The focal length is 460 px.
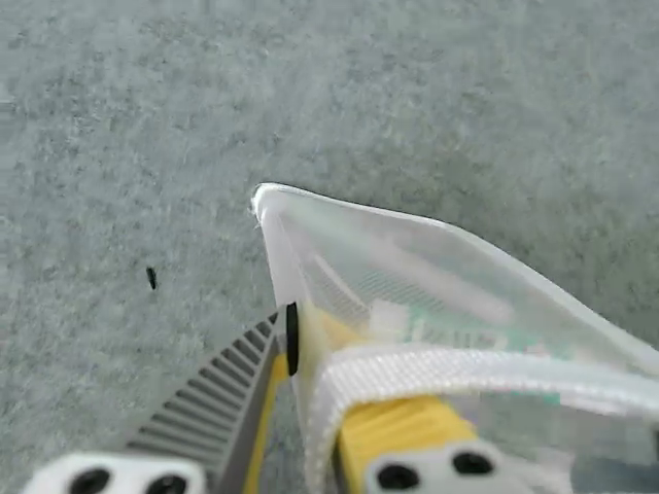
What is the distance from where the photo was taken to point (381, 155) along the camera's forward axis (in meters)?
0.338

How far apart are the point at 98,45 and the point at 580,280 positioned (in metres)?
0.385

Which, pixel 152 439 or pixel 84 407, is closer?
pixel 152 439

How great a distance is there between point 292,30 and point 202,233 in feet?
0.533

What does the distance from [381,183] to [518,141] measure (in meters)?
0.131

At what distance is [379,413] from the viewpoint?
0.087 meters

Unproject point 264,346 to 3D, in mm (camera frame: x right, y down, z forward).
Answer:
(-15, 23, 111)

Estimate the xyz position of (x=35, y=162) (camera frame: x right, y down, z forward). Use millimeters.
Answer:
(-168, -49, 268)

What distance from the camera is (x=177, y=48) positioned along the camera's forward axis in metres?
0.306

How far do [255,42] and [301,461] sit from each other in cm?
27.7

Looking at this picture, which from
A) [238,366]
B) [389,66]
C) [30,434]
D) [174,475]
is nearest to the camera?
[174,475]

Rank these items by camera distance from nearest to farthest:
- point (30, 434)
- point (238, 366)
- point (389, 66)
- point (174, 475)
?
point (174, 475) → point (238, 366) → point (30, 434) → point (389, 66)

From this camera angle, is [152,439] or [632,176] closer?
[152,439]

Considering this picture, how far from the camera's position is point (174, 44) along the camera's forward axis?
306mm

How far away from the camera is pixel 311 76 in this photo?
13.07 inches

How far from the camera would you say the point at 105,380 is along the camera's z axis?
0.848ft

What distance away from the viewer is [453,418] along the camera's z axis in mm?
86

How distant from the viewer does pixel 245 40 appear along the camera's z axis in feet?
1.056

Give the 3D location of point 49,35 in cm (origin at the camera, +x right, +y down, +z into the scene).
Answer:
(-16.9, -13.0, 28.3)

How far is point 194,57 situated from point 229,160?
0.073 meters

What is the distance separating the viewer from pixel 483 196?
35.9 cm

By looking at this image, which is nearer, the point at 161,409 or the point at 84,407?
the point at 161,409

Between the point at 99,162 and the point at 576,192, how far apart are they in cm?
35.9
